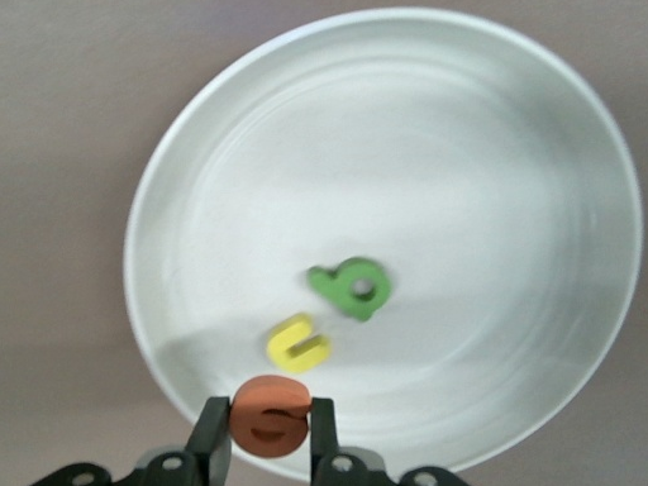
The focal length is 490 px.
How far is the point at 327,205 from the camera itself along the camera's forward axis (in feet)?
0.65

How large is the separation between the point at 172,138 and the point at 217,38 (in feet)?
0.15

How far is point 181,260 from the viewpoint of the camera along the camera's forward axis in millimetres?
195

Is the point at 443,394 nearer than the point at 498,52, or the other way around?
the point at 498,52

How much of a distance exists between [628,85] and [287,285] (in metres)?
0.16

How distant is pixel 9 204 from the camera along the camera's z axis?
0.20 metres

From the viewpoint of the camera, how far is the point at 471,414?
0.752ft

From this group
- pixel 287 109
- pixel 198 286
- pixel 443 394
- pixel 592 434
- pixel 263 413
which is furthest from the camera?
pixel 592 434

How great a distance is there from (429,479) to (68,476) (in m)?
0.08

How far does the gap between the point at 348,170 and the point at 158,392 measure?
13.8 cm

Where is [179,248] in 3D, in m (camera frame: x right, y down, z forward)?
(-0.058, 0.002, 0.192)

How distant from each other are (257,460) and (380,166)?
137 mm

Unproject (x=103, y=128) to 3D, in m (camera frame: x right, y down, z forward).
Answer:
(-0.086, -0.045, 0.187)

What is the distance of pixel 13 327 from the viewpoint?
0.21 metres

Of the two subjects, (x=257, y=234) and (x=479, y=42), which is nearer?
(x=479, y=42)

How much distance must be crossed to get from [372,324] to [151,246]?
3.97 inches

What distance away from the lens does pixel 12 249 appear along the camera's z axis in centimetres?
20.1

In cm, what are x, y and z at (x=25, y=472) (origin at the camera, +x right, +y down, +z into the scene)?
(-15.3, 11.8, 24.1)

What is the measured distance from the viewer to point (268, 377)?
0.517 ft

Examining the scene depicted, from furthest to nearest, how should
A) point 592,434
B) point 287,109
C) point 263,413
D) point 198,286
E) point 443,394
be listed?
1. point 592,434
2. point 443,394
3. point 198,286
4. point 287,109
5. point 263,413

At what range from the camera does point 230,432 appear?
0.506 ft

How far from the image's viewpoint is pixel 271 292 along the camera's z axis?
0.691 ft

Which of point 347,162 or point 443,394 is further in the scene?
point 443,394
